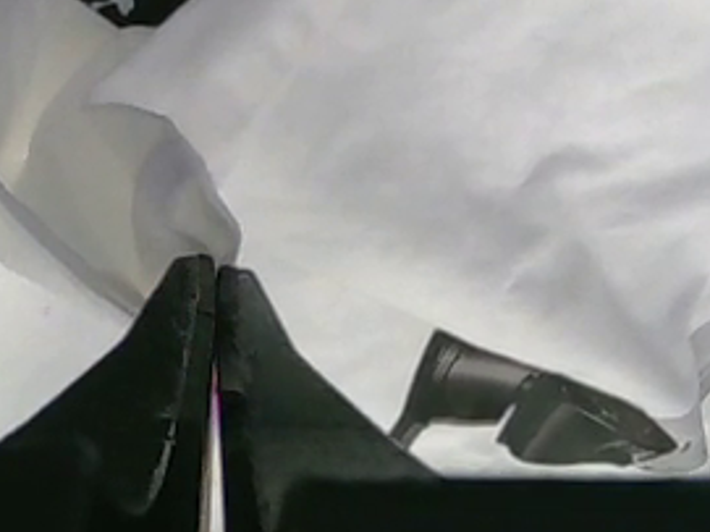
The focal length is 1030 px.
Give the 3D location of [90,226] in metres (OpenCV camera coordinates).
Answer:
(-0.053, -0.008, 0.202)

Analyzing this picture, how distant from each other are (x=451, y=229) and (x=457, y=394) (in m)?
0.075

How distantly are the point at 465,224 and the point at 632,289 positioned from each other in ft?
0.244

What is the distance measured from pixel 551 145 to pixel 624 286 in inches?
2.32

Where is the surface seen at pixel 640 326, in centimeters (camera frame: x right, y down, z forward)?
(8.8, 1.8, 33.5)

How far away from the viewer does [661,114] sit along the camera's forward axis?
304mm

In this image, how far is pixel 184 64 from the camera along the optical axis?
0.681 ft

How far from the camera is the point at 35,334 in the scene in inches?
10.54

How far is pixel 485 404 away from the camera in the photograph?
1.135ft

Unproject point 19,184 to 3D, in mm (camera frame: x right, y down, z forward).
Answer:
(-67, -16, 198)

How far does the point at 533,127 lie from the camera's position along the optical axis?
0.288 meters

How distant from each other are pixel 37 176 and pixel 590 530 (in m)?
0.181

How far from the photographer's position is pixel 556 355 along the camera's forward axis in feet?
1.024

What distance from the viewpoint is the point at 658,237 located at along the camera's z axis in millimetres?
331

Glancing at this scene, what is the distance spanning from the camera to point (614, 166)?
1.018 feet

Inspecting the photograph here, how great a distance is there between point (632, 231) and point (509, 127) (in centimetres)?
6.5

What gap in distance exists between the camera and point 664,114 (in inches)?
12.00
